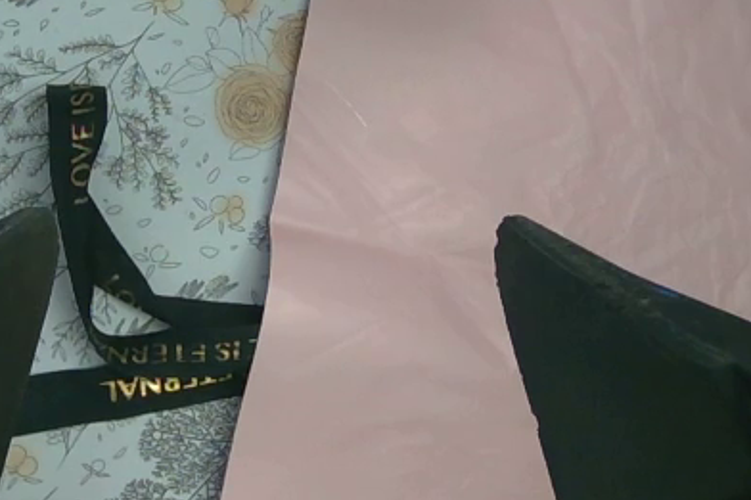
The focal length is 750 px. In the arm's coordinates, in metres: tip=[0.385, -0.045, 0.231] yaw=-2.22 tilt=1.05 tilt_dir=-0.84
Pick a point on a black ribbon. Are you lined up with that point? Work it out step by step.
Black ribbon: pixel (194, 361)
Where the gripper would land if lowered vertically: (130, 238)
Gap right in the picture ≈ 0.027 m
Gap up in the picture ≈ -0.054 m
Picture right, in the arm's axes = (cos(yaw), sin(yaw)) = (cos(-2.22), sin(-2.22)) = (-0.605, -0.797)
Picture up, in the arm's axes = (-sin(yaw), cos(yaw)) = (0.797, -0.605)
Move = gap right * picture right + gap up * picture up = 0.027 * (-0.605, -0.797) + (-0.054) * (0.797, -0.605) = (-0.059, 0.011) m
Target = tip + move = (0.385, -0.045) + (-0.059, 0.011) = (0.326, -0.034) m
Length of the move = sqrt((-0.059)^2 + 0.011^2) = 0.060 m
Lined up (within 0.02 m)? 0.060 >= 0.02, so no
